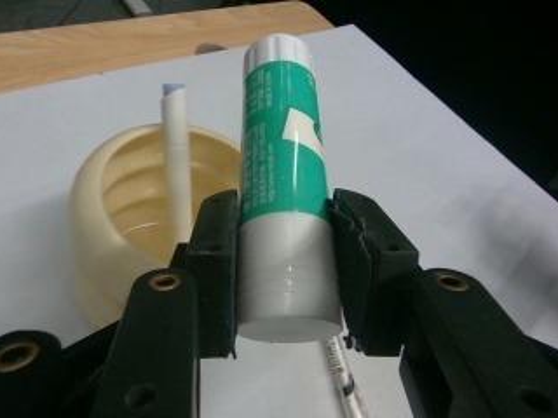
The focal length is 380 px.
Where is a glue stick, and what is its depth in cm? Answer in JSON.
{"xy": [286, 272], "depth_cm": 8.5}
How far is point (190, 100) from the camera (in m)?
0.352
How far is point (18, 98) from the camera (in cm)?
28.9
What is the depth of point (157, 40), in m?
0.421
